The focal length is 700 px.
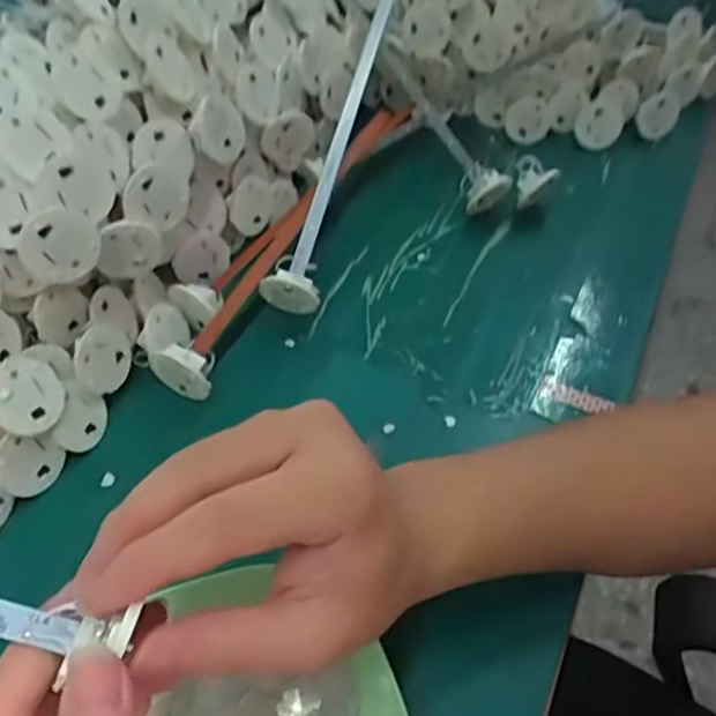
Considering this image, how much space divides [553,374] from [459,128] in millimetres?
235

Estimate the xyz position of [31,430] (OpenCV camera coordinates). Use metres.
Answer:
(-0.167, 0.037, 0.358)

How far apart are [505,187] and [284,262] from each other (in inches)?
7.36

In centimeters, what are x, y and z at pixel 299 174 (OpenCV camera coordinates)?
(-4.6, -14.5, 55.6)

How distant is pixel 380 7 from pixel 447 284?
26.4 centimetres

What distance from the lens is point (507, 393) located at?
1.373 ft

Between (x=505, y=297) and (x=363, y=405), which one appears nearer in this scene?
(x=363, y=405)

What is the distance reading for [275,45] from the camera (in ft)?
1.673

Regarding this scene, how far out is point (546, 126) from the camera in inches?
25.58

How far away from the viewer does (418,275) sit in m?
0.496

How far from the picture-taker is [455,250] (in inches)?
20.54

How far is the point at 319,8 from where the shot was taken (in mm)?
566

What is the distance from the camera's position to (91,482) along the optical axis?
38.0 centimetres

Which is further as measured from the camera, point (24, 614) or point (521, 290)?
point (521, 290)

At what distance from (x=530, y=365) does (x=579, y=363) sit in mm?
30

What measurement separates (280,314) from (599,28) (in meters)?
0.366

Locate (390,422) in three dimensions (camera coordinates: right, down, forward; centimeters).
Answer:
(1.9, 3.7, 40.4)

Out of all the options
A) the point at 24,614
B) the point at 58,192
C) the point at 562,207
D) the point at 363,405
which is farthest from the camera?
the point at 562,207

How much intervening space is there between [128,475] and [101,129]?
0.192 m

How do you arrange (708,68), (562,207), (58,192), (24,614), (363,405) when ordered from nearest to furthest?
(24,614) → (58,192) → (363,405) → (562,207) → (708,68)

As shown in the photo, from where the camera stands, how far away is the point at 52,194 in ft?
1.167

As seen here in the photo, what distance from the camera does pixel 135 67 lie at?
416 mm

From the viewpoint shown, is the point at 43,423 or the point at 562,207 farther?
the point at 562,207
